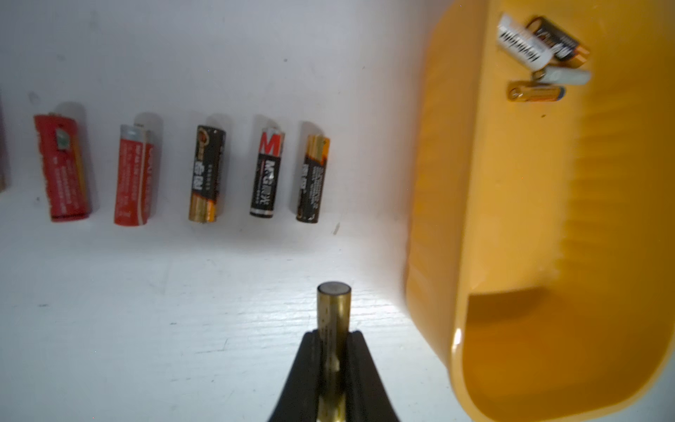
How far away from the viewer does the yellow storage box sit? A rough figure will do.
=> 0.20 m
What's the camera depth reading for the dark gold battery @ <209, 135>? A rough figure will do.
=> 0.12 m
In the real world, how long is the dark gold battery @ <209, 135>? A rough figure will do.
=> 0.05 m
